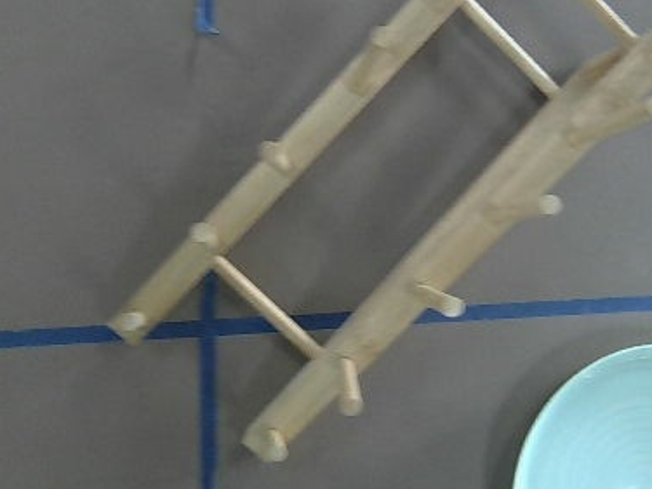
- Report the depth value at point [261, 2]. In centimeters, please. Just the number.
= 47.9
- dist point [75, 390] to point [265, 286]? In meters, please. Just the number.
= 0.120
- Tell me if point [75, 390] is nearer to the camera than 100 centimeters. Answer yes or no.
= Yes
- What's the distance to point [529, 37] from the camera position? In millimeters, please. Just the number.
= 499
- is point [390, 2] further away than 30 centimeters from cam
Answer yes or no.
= Yes
